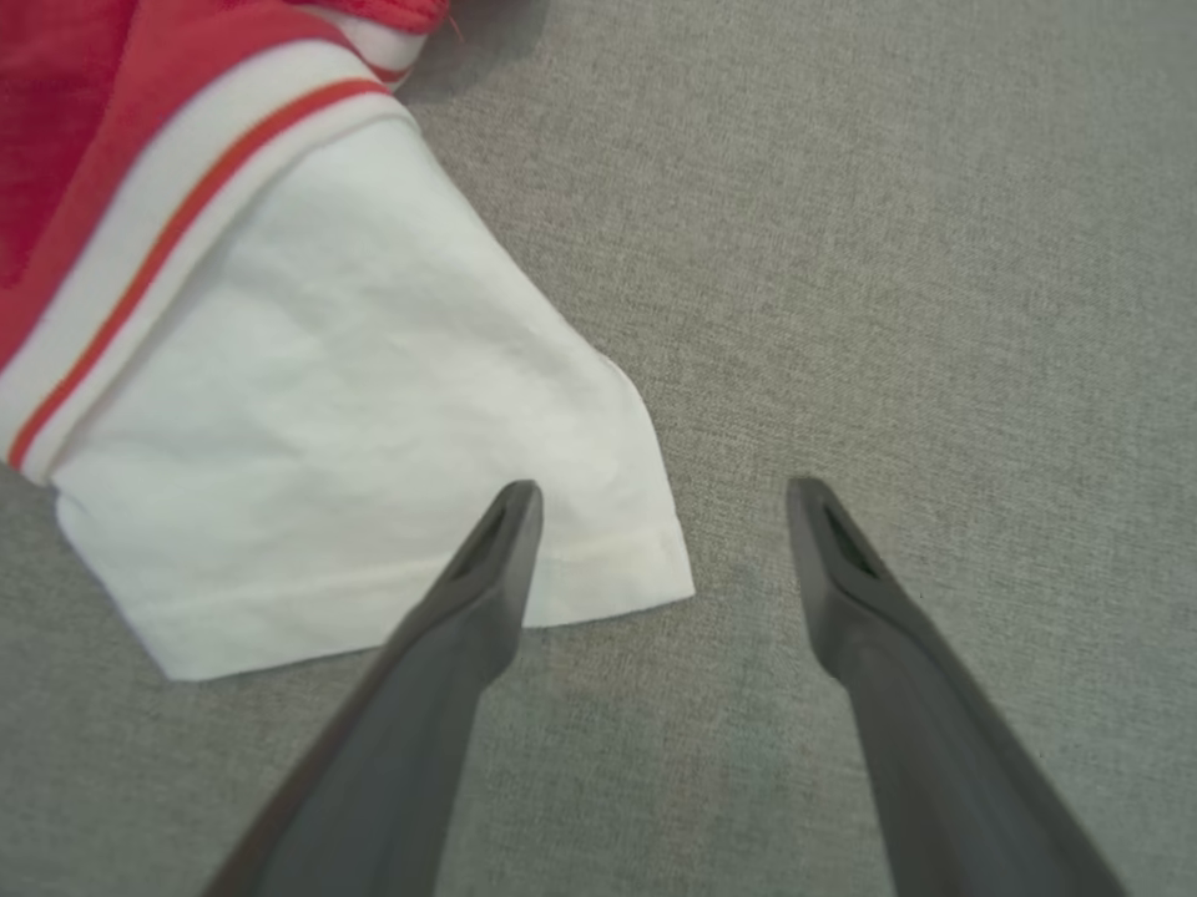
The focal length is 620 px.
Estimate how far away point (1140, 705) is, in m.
0.155
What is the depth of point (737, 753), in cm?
14.1
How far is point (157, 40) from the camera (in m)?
0.099
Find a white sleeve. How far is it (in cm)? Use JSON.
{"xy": [360, 378], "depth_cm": 12.0}
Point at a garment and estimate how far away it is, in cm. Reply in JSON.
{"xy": [222, 322], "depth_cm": 11.4}
